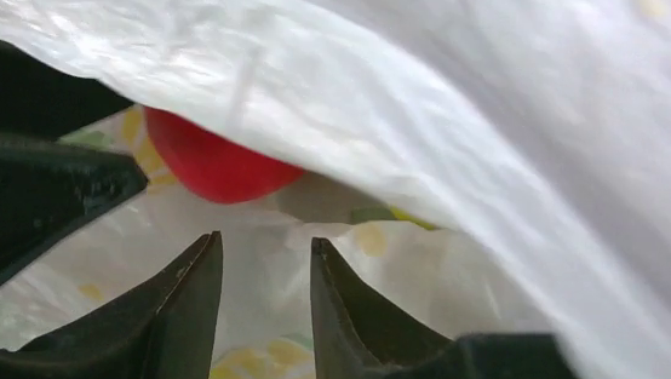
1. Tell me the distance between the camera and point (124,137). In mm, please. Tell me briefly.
244 millimeters.
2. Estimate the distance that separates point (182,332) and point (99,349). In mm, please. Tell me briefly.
Approximately 26 millimeters.
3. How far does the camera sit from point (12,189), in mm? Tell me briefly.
Somewhere near 124 millimeters.
